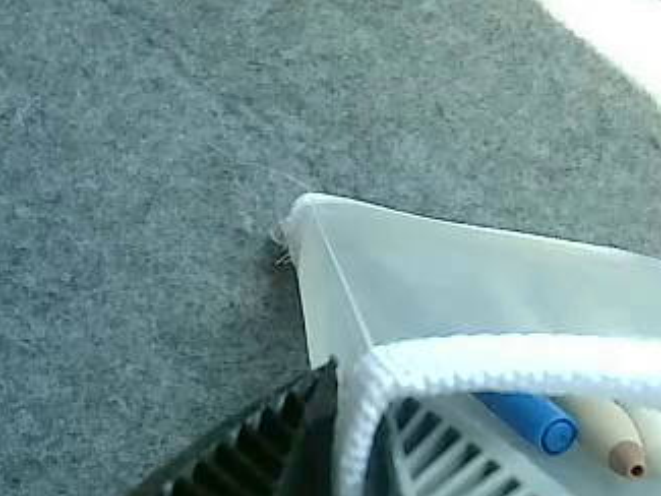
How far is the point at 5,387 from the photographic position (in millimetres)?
297

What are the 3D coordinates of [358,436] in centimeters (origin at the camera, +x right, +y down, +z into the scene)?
(0.4, 2.5, 12.1)

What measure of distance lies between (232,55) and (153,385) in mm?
123

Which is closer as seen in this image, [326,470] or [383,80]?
[326,470]

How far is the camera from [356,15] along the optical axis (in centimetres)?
34.6

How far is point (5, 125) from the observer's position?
1.069ft

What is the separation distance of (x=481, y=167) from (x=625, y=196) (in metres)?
0.053

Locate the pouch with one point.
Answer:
(533, 318)

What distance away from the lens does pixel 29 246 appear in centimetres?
31.2

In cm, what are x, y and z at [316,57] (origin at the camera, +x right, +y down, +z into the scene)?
(-0.5, -7.0, 34.0)

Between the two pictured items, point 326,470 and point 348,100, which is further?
point 348,100

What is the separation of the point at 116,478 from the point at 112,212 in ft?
0.292

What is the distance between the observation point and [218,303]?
0.309 meters

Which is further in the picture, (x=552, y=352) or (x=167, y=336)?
(x=167, y=336)

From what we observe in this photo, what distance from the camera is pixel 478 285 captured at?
0.288m

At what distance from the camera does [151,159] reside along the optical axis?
12.76 inches

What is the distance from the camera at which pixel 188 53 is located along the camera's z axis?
33.8cm

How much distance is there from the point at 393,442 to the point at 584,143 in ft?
0.792
